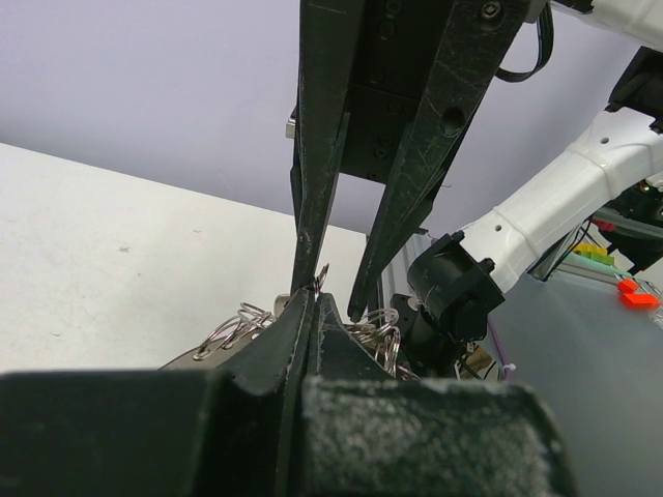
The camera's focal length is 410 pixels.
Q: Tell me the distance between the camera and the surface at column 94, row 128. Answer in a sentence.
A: The surface at column 94, row 128 appears at a camera distance of 65.7 cm.
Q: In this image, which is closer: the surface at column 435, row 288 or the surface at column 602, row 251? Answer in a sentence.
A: Looking at the surface at column 435, row 288 and the surface at column 602, row 251, what sits nearer the lens is the surface at column 435, row 288.
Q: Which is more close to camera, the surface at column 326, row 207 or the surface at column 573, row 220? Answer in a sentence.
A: Of the surface at column 326, row 207 and the surface at column 573, row 220, nearest the camera position is the surface at column 326, row 207.
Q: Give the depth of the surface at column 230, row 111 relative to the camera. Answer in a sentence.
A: The surface at column 230, row 111 is at a depth of 63.2 cm.
